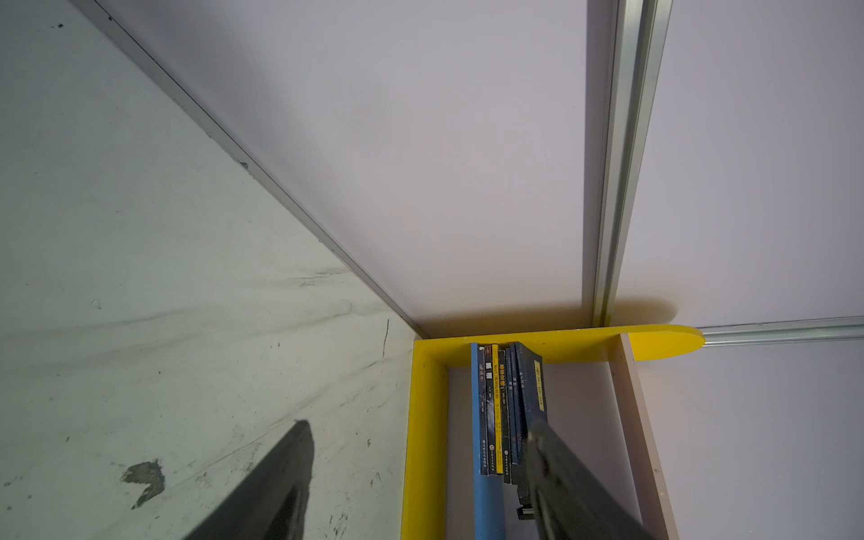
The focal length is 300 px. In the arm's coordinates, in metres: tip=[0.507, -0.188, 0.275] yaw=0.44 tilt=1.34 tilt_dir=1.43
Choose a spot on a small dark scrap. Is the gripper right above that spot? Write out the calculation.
Small dark scrap: at (145, 473)
Going straight down, the gripper lands at: (25, 443)
Offset right in the picture ~ 0.071 m
Offset up in the picture ~ -0.019 m
Picture right, in the arm's axes = (cos(yaw), sin(yaw)) = (cos(0.44), sin(0.44)) = (0.905, 0.426)
Picture up, in the arm's axes = (-sin(yaw), cos(yaw)) = (-0.426, 0.905)
Move = offset right * picture right + offset up * picture up = 0.071 * (0.905, 0.426) + (-0.019) * (-0.426, 0.905) = (0.072, 0.013) m
Goal = tip + move = (0.507, -0.188) + (0.072, 0.013) = (0.579, -0.175) m
Length of the move = sqrt(0.072**2 + 0.013**2) = 0.073 m
Lined up (within 0.02 m)? 0.073 >= 0.02, so no
